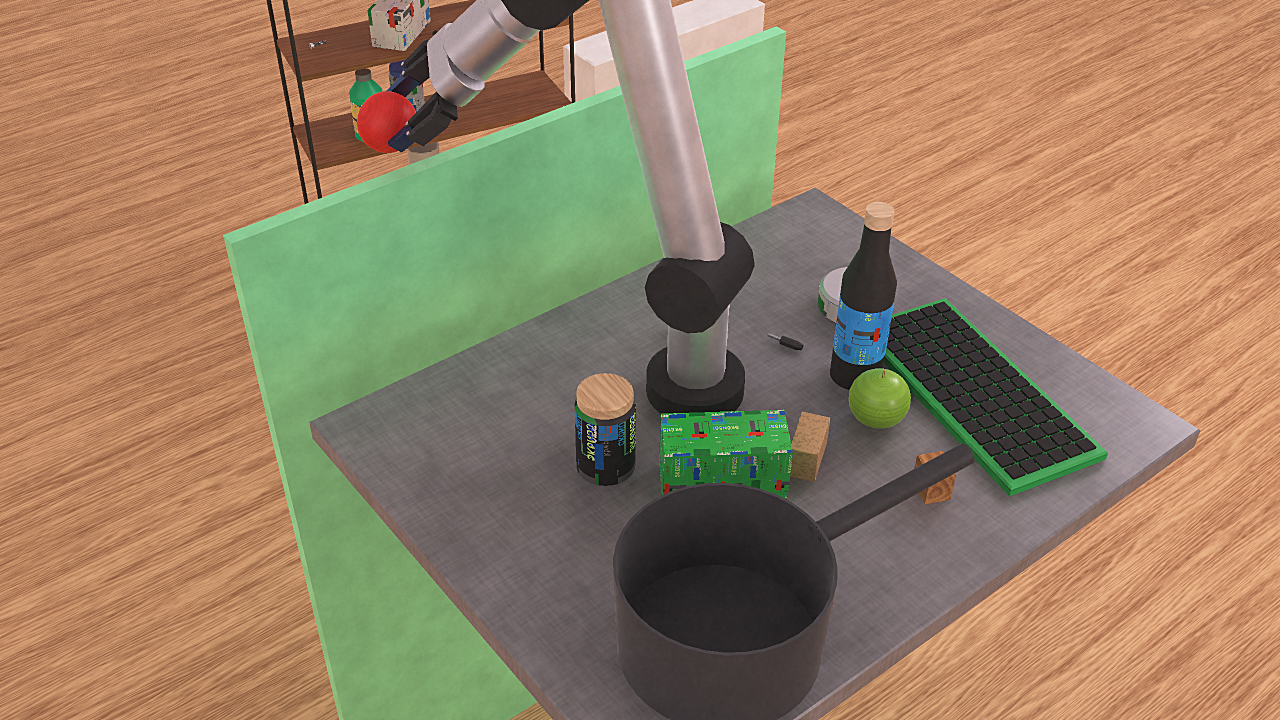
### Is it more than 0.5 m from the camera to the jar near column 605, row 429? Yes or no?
yes

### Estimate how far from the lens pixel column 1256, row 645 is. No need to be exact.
About 2.4 m from the camera.

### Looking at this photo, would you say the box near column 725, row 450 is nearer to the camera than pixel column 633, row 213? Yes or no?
yes

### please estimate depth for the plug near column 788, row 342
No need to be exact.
It's 1.6 m away.

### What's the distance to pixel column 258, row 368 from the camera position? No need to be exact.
Maybe 1.5 m.

